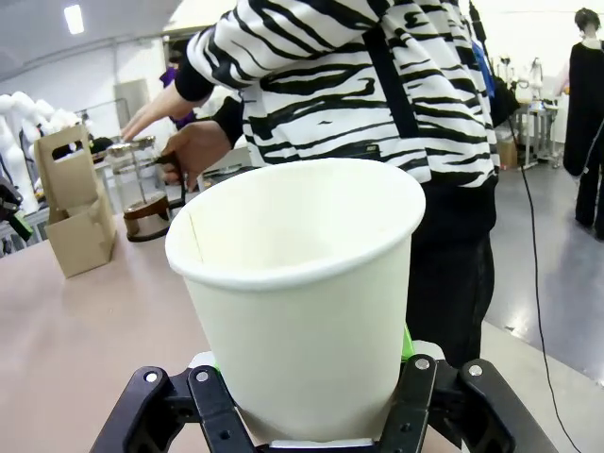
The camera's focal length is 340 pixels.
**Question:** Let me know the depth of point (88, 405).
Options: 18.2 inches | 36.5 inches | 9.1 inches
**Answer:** 9.1 inches

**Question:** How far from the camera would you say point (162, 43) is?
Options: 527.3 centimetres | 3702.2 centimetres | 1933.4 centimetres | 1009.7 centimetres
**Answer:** 527.3 centimetres

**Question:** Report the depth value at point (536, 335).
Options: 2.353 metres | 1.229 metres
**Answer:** 1.229 metres

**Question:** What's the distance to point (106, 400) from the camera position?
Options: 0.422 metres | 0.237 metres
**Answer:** 0.237 metres

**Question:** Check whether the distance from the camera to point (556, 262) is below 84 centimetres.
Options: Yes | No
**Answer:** No

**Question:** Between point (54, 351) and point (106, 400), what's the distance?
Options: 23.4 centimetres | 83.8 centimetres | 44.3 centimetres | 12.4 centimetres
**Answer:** 12.4 centimetres

